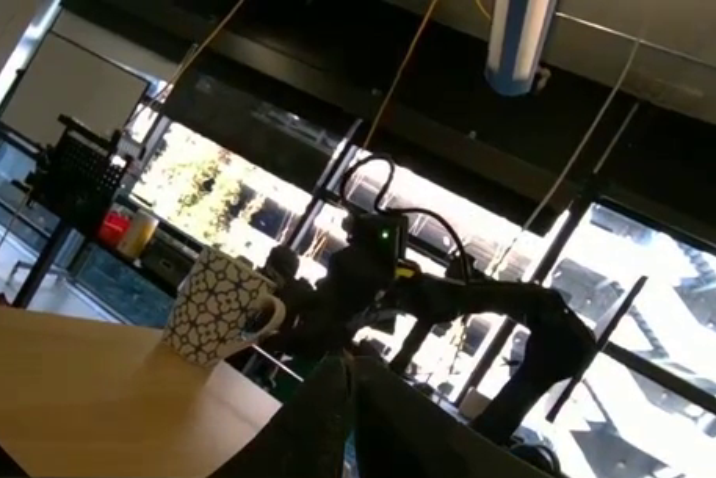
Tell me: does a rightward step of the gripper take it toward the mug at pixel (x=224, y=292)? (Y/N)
N
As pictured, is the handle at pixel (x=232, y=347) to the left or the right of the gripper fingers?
left
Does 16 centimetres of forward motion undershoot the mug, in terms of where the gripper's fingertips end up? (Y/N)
Y
